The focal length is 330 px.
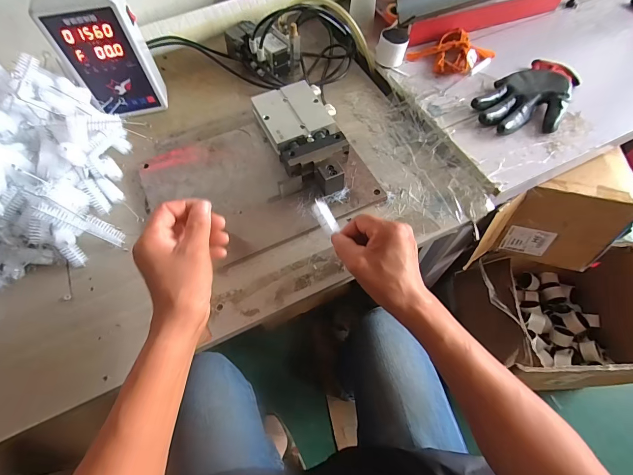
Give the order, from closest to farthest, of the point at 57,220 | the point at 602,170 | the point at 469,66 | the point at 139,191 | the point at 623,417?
the point at 57,220, the point at 139,191, the point at 469,66, the point at 602,170, the point at 623,417

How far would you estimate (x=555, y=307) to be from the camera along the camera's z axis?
102.4cm

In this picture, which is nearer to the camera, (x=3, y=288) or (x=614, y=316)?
(x=3, y=288)

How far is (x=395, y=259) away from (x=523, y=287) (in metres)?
0.887

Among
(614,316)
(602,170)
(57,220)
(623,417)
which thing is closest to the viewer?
(57,220)

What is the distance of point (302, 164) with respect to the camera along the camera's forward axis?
1.502 ft

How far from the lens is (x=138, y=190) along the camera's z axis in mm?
496

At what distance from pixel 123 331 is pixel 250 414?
0.222 meters

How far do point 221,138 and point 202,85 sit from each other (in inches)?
6.69

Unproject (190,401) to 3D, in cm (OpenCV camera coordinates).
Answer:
(-17.5, 22.8, 45.8)

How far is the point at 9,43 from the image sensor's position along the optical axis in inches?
22.30

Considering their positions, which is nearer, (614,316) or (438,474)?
(438,474)

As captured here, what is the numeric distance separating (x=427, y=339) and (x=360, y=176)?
0.835 ft

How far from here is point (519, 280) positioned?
1.017 metres

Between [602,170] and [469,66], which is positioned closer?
[469,66]

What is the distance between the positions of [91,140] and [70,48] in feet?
0.499

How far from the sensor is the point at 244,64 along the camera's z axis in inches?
23.93

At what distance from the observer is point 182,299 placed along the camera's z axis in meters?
0.299

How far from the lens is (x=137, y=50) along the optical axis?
494 millimetres

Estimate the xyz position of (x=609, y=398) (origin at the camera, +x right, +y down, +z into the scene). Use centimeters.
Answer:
(90.5, 49.7, 101.5)

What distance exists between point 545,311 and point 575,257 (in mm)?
323

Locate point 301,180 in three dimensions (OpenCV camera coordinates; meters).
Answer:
(-0.021, -0.081, 0.468)

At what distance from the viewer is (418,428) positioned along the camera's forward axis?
449 mm
